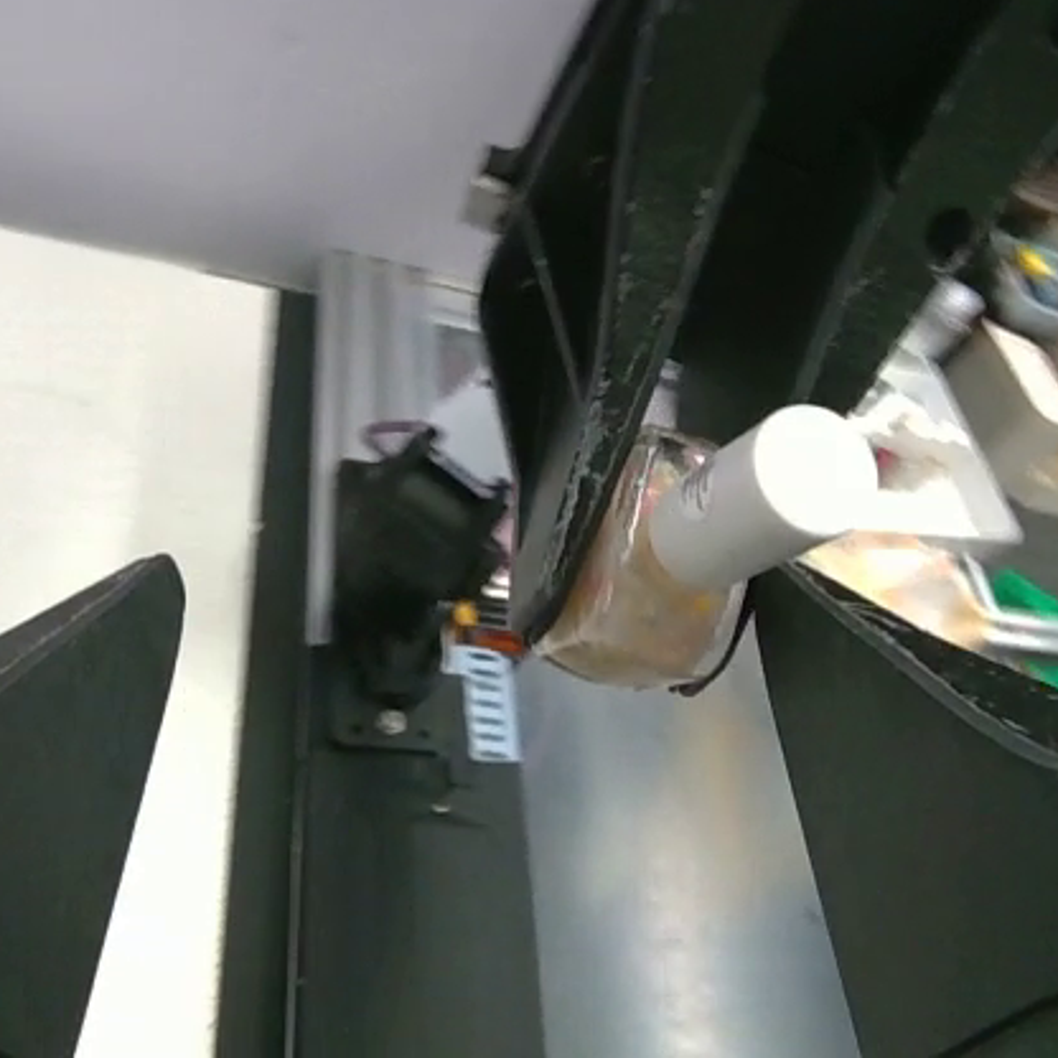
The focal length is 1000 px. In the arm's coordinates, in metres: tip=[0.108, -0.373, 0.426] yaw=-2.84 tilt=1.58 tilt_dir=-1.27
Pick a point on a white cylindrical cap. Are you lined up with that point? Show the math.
White cylindrical cap: pixel (784, 487)
Where the gripper would land if lowered straight down: (136, 1047)
Offset right in the picture ≈ 0.020 m
Offset up in the picture ≈ -0.012 m (measured in the arm's xy plane; from this camera angle, the point appears above the landing spot)
Picture right, in the arm's axes = (cos(yaw), sin(yaw)) = (cos(-2.84), sin(-2.84)) = (-0.955, -0.297)
Picture up, in the arm's axes = (-sin(yaw), cos(yaw)) = (0.297, -0.955)
Move = offset right * picture right + offset up * picture up = 0.020 * (-0.955, -0.297) + (-0.012) * (0.297, -0.955) = (-0.023, 0.006) m
New position = tip + move = (0.108, -0.373) + (-0.023, 0.006) = (0.085, -0.367) m
Distance to move = sqrt((-0.023)^2 + 0.006^2) = 0.024 m
Lined up (within 0.02 m)? 0.024 >= 0.02, so no
